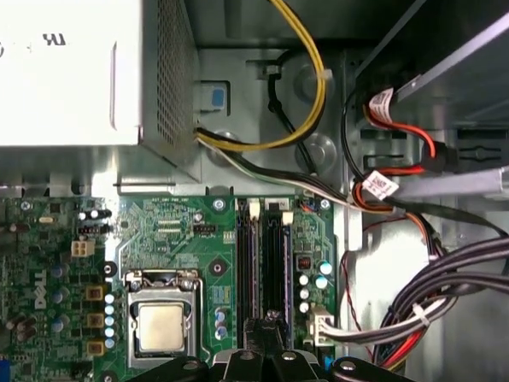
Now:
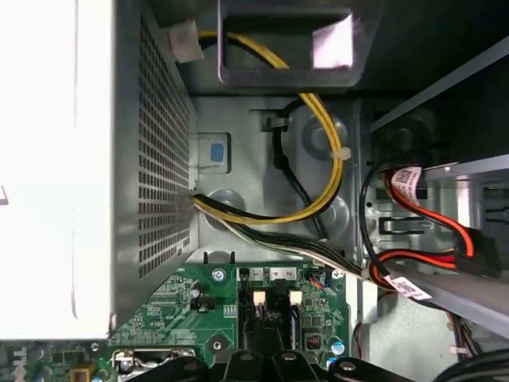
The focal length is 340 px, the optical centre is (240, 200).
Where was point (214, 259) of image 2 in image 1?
[215, 191]
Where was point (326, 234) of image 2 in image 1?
[316, 170]
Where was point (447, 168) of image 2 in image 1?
[413, 84]
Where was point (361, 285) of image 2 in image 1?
[347, 215]
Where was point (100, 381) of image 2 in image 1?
[112, 298]
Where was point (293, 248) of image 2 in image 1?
[285, 179]
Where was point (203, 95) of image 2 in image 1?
[206, 47]
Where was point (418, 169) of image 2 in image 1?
[391, 90]
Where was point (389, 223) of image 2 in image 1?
[373, 160]
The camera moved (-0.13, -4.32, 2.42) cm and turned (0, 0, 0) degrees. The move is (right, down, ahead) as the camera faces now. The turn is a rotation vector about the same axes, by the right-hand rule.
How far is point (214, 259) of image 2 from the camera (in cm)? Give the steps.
Match in image 1: (215, 191)
Lens distortion: small
Without the rotation = (215, 191) rotated by (0, 0, 0) degrees = (215, 191)
Parallax in y = 191 - 259 = -68 px
Pixels from centre = 191 - 200 = -9 px
Depth = (focal length * move down - pixels from centre * move ahead) / parallax = (340 * (-4.32) - (-9) * 2.42) / (-68) = (-1468.8 - (-21.78)) / (-68) = -1447.02 / (-68) = 21.3 cm
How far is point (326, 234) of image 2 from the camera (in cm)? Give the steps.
Match in image 1: (316, 170)
Lens distortion: small
Without the rotation = (316, 170) rotated by (0, 0, 0) degrees = (316, 170)
Parallax in y = 170 - 234 = -64 px
Pixels from centre = 170 - 200 = -30 px
Depth = (focal length * move down - pixels from centre * move ahead) / parallax = (340 * (-4.32) - (-30) * 2.42) / (-64) = (-1468.8 - (-72.6)) / (-64) = -1396.2 / (-64) = 21.8 cm
